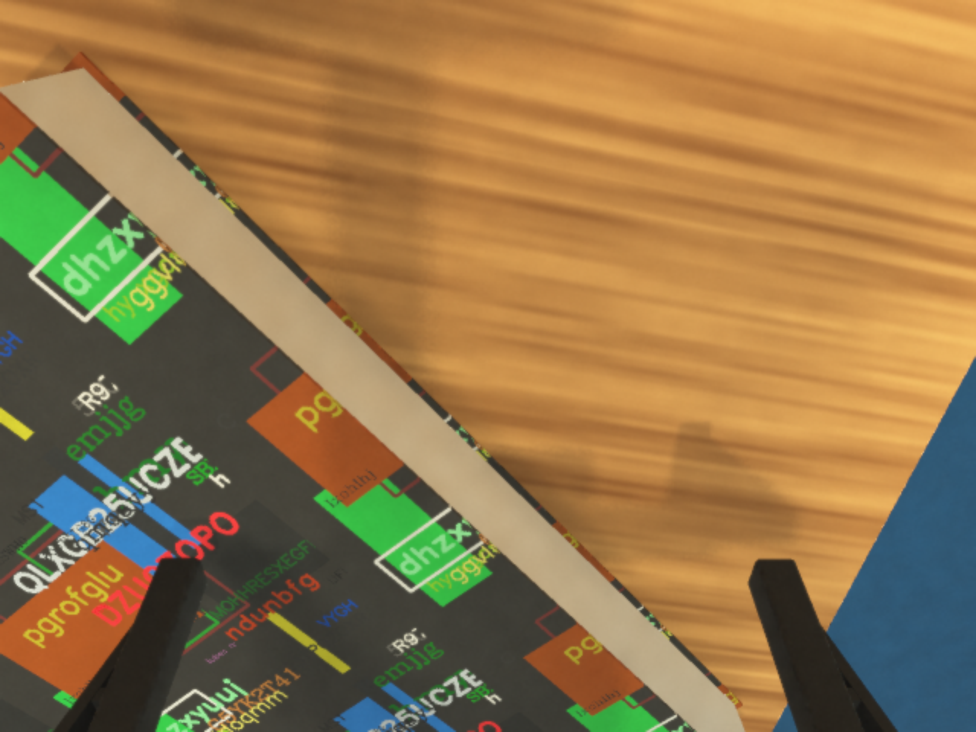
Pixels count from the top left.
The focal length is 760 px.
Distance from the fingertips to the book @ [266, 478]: 3.9 centimeters.
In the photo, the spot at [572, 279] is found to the right of the gripper.
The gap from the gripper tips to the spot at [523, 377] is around 4.8 centimeters.
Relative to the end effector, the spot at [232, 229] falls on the left.
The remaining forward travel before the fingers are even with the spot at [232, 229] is 4.4 centimeters.
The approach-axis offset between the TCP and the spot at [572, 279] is 5.1 centimeters.
